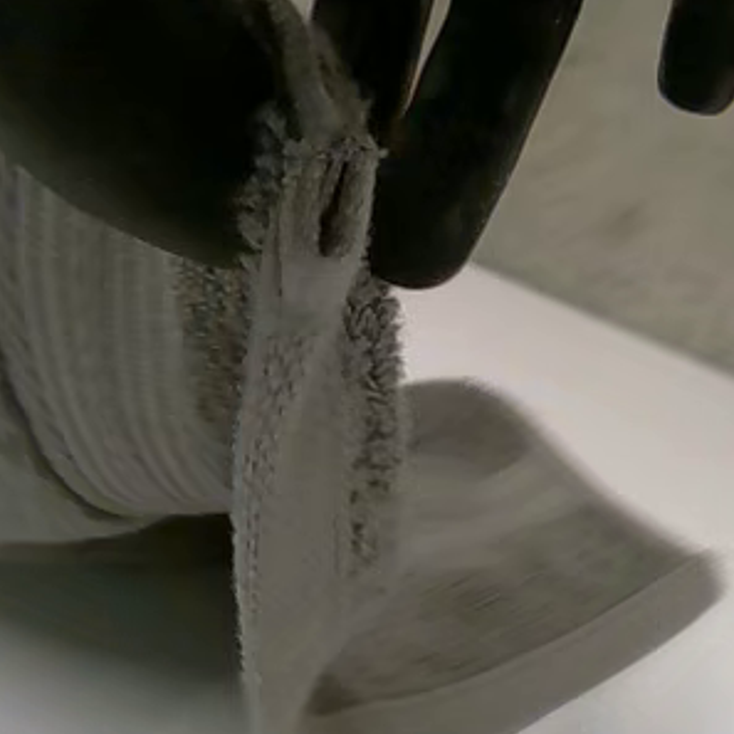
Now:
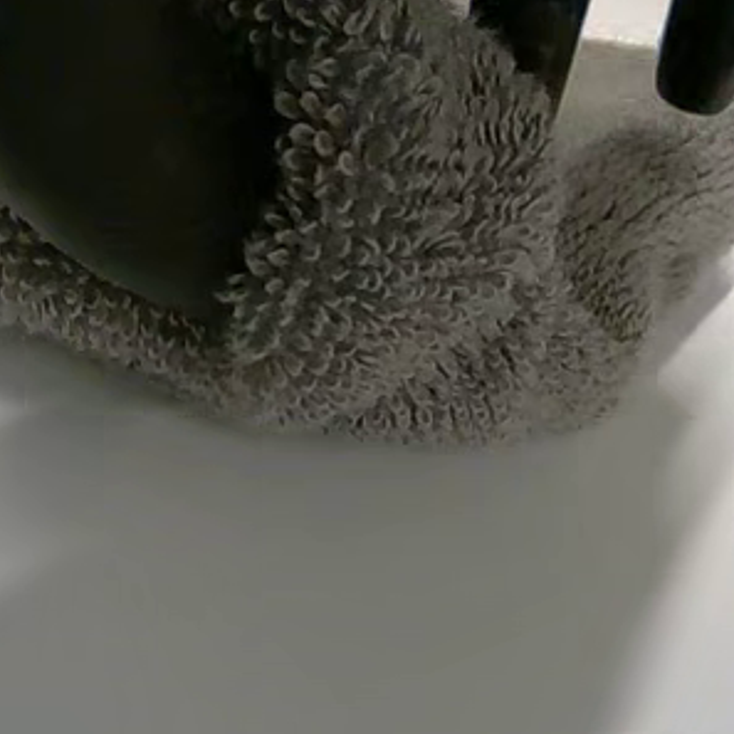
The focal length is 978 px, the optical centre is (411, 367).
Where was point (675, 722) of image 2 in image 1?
out of view
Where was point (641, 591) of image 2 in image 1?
out of view
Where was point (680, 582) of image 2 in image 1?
out of view
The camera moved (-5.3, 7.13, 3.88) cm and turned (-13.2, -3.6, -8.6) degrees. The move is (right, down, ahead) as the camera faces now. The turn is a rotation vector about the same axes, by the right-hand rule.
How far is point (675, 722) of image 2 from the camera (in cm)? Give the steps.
Match in image 1: out of view, so can't triangulate
Estimated depth ≈ 25.4 cm
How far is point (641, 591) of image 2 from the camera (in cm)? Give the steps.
Match in image 1: out of view, so can't triangulate
Estimated depth ≈ 27.8 cm
